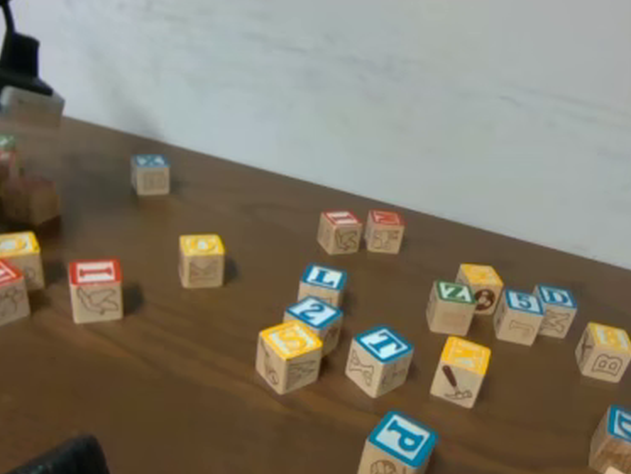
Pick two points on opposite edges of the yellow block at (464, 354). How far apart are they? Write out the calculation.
Real size ≈ 2.8 cm
Edges: (446, 348), (487, 362)
Size in the image = √((487 − 446)² + (362 − 348)²) = 43 px
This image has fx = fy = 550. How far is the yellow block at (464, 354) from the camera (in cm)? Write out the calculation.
Depth = focal length × real size / size in the image = 550 × 2.8 / 43 = 35.8 cm
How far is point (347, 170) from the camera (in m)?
0.63
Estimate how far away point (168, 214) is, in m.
0.51
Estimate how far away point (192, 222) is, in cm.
50.7
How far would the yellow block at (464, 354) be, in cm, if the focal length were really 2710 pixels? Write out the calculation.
Depth = focal length × real size / size in the image = 2710 × 2.8 / 43 = 176.5 cm
